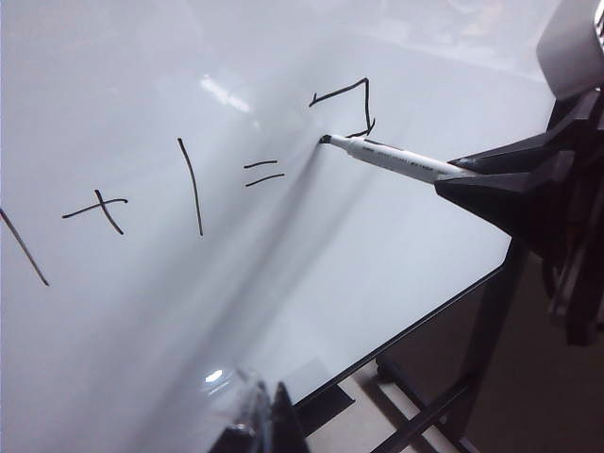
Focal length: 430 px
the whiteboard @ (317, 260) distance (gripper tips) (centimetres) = 28
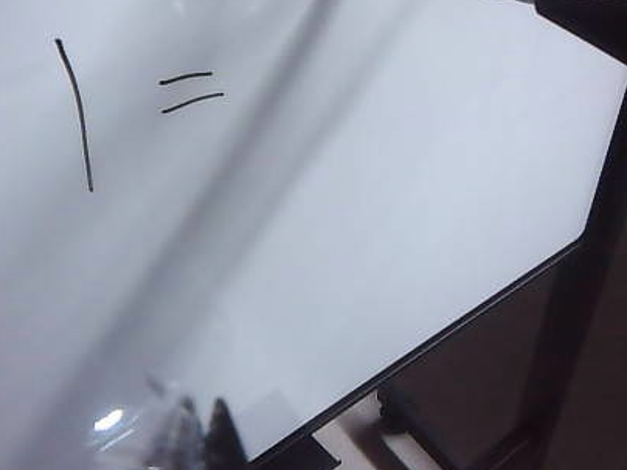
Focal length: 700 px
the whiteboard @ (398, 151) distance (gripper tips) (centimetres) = 33
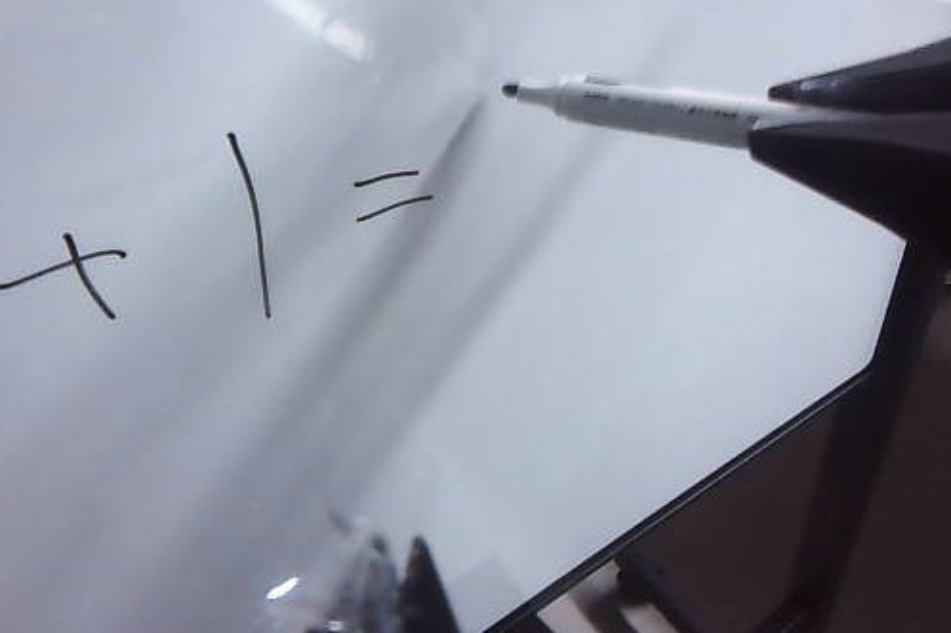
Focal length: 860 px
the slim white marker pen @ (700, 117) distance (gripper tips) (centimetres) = 19
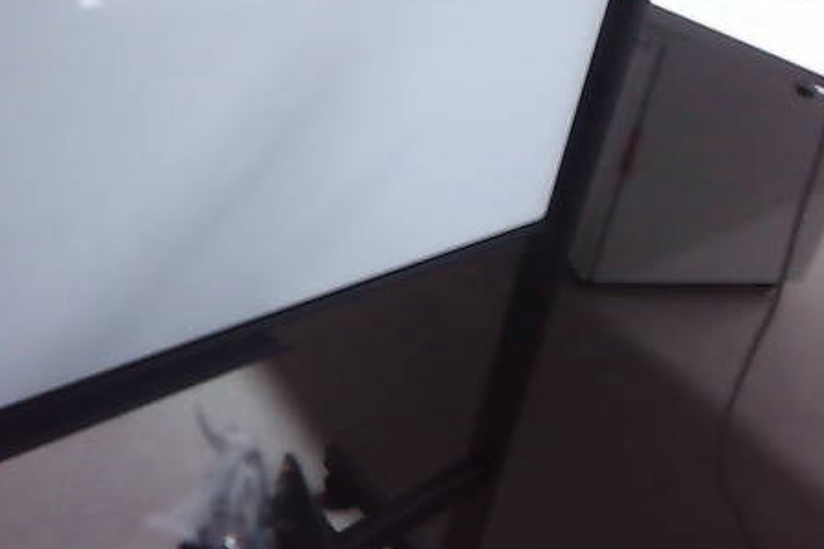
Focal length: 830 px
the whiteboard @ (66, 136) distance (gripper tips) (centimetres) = 38
